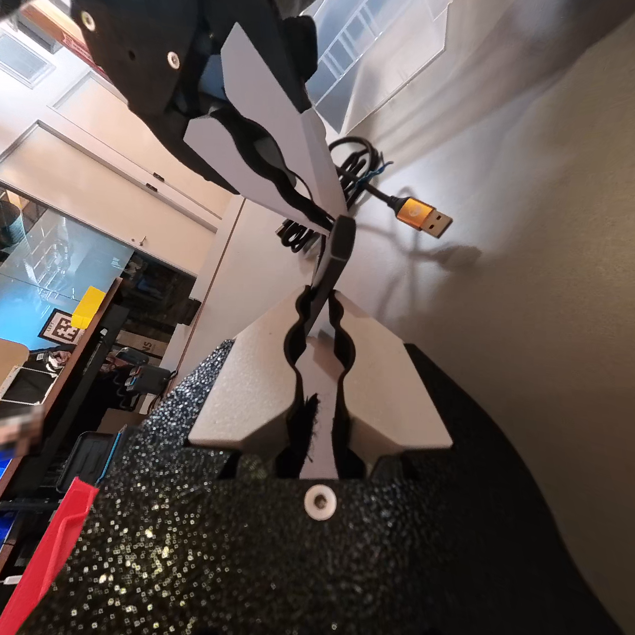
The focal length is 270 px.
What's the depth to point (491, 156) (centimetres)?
About 16.0 cm.
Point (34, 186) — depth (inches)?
About 121.1 in.
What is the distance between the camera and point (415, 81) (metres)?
About 0.266 m.
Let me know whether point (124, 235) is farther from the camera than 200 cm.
Yes.
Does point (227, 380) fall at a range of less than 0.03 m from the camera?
No.
